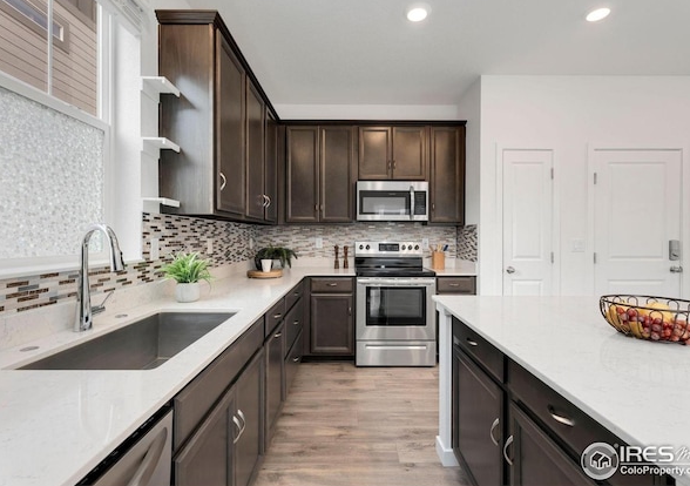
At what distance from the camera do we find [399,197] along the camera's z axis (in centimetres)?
343

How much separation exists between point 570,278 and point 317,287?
235cm

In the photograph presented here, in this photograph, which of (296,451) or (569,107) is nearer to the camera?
(296,451)

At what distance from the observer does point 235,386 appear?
1251 millimetres

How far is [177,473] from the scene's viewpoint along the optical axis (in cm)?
85

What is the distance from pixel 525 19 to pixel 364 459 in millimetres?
2973

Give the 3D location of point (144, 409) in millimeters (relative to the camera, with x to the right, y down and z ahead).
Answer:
(-412, 343, 688)

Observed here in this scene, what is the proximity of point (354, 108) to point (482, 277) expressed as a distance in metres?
2.28

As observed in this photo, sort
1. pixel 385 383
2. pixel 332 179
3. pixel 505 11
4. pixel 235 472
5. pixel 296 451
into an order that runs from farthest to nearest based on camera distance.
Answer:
1. pixel 332 179
2. pixel 385 383
3. pixel 505 11
4. pixel 296 451
5. pixel 235 472

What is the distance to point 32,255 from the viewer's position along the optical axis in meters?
1.29

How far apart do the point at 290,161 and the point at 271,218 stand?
0.66 metres

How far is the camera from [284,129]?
3.53 metres

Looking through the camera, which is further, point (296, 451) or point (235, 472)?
point (296, 451)

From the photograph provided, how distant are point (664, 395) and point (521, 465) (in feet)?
1.68

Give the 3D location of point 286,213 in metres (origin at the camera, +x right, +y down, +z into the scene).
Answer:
(-0.61, -0.31, 3.54)

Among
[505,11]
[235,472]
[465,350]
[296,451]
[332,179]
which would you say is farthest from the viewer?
[332,179]

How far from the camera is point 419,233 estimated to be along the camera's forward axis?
3783mm

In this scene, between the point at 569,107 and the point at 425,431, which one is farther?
the point at 569,107

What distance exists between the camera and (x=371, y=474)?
5.43ft

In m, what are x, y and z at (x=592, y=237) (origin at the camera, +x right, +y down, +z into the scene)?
(2.28, -0.05, 3.05)

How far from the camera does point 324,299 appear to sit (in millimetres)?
3164

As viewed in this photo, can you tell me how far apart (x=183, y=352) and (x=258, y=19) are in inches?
90.4

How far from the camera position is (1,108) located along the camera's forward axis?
1181 mm
